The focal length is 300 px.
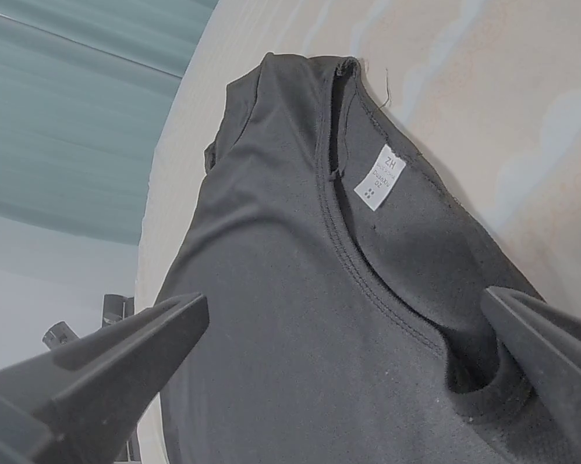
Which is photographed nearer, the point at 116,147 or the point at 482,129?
the point at 482,129

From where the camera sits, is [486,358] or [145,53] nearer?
[486,358]

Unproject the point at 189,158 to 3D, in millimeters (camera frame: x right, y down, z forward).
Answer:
(-213, -145, 613)

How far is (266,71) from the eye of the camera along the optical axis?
0.27 metres

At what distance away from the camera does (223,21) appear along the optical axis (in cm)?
69.5

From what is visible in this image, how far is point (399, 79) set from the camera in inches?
5.89

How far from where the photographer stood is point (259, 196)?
0.27m

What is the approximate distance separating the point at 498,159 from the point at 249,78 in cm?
31.3

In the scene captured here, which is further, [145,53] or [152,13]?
[145,53]

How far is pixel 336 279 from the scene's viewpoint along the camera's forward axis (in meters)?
0.18

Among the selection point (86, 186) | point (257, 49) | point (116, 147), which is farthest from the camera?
point (86, 186)

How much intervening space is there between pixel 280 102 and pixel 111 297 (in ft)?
8.52

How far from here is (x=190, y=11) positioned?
1.22 m

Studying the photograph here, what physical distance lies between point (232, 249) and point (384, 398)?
0.21 metres

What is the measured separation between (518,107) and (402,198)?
6.9 centimetres

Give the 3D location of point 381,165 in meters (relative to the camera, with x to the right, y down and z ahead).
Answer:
(0.049, -0.035, 0.157)

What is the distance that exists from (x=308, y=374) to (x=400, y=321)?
8.3 cm

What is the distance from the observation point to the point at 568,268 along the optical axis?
0.258ft

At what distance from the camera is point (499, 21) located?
95 mm

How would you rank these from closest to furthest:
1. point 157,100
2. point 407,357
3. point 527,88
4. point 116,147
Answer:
point 527,88 → point 407,357 → point 157,100 → point 116,147

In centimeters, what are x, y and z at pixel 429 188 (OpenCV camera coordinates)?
(6.4, -1.8, 13.0)

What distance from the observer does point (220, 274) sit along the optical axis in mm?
329

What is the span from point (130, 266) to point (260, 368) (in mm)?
2718
